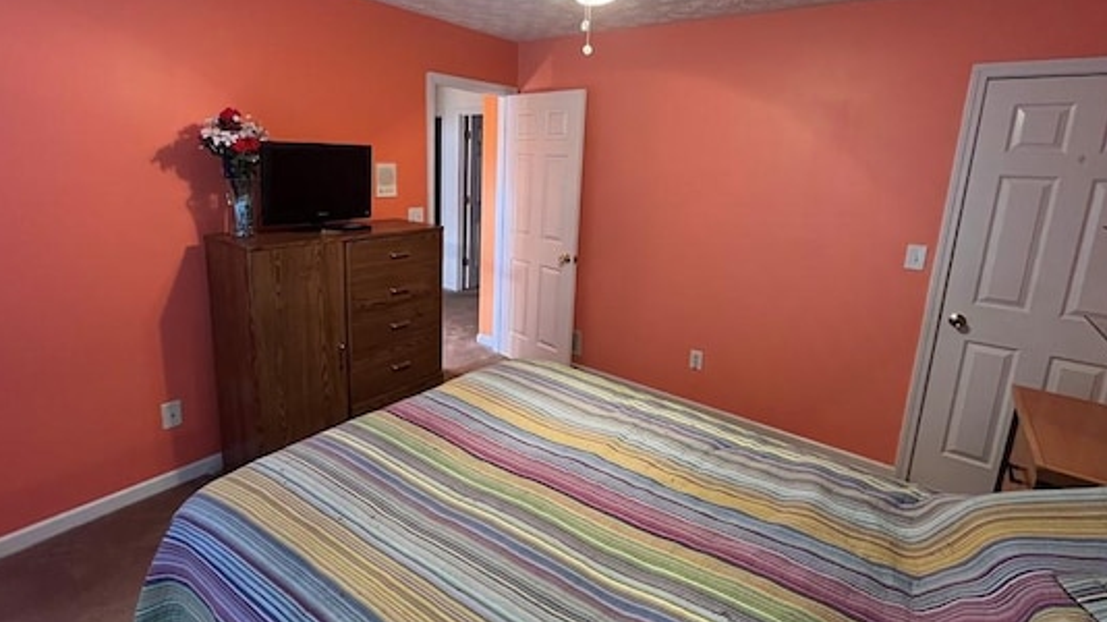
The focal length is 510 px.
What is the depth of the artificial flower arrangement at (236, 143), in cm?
222.7
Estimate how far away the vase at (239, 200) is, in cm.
231.8
